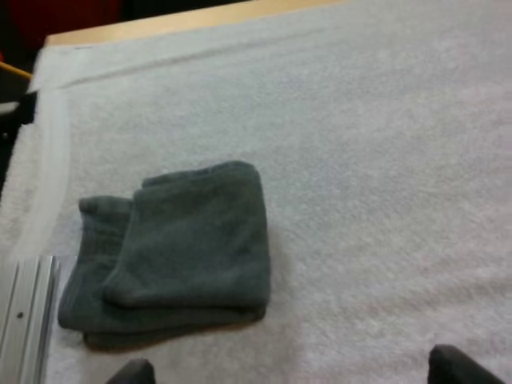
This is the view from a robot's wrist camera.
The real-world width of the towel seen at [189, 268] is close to 15.9 centimeters.
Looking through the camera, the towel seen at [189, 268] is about 37.8 centimeters away.
